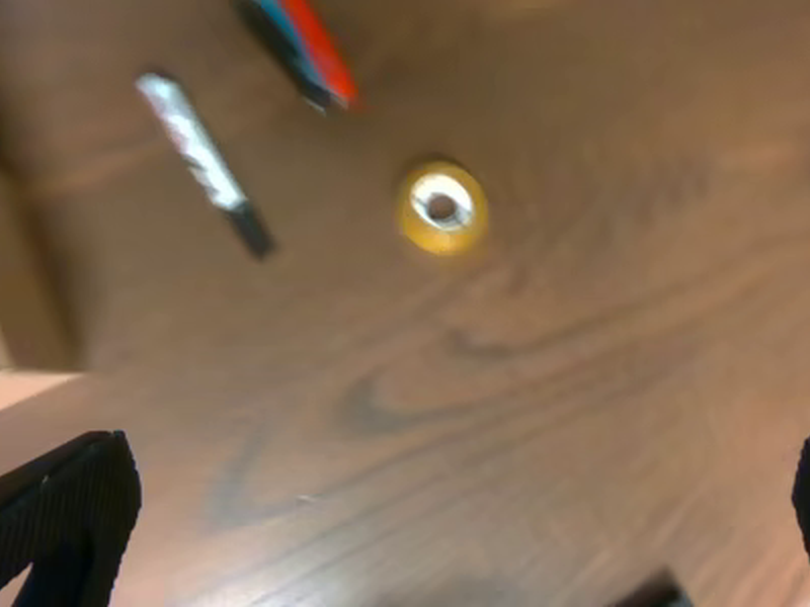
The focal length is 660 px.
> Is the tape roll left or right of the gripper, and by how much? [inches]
0.3 to the left
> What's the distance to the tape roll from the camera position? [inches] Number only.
17.2
